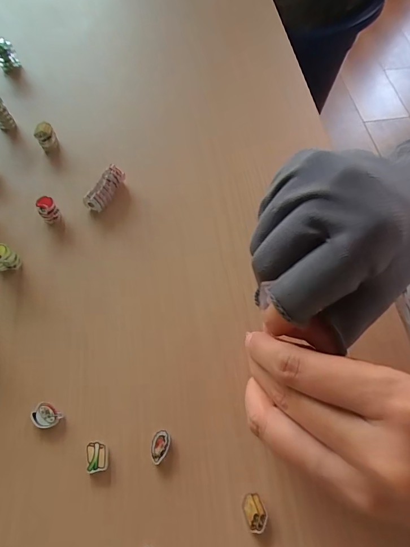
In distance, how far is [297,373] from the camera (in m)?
0.137

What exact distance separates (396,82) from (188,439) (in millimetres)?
1631

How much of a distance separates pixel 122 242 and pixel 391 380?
7.17 inches

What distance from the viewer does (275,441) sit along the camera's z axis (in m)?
0.141

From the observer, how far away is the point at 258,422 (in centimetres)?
14.8

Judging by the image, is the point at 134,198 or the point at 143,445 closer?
the point at 143,445

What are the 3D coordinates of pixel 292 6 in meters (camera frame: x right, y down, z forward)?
(0.172, -0.524, 0.669)

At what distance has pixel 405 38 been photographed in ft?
5.714

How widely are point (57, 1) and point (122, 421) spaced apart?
59.1 cm

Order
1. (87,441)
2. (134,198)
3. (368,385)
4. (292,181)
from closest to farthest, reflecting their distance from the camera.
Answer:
(368,385) → (292,181) → (87,441) → (134,198)

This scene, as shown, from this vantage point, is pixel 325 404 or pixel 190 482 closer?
pixel 325 404

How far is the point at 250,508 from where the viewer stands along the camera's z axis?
0.546 ft

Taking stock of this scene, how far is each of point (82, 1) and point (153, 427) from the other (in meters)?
0.584

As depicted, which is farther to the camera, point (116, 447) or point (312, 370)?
point (116, 447)

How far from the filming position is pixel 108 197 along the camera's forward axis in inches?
9.88

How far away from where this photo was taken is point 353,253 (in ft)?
0.440

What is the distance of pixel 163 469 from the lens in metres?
0.175

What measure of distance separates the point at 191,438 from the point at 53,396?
80mm

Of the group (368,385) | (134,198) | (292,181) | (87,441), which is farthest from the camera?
(134,198)

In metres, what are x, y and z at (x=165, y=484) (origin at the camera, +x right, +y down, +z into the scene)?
(-0.020, 0.107, 0.172)

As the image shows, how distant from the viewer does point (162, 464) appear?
17.6cm

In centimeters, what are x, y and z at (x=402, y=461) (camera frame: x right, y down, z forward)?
(6.4, 6.1, 11.0)

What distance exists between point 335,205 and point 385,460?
0.307ft
